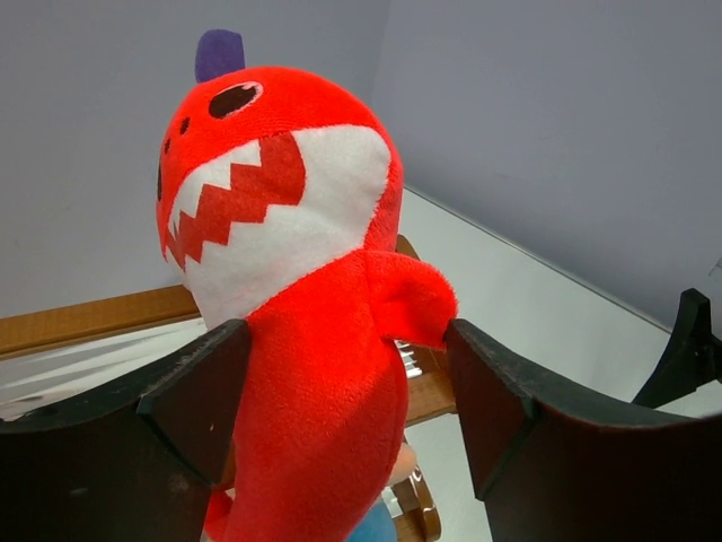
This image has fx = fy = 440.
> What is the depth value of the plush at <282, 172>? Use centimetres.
15.0
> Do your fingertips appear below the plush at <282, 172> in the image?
Yes.
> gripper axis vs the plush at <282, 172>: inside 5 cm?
Yes.
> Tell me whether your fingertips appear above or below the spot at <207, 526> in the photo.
Above.
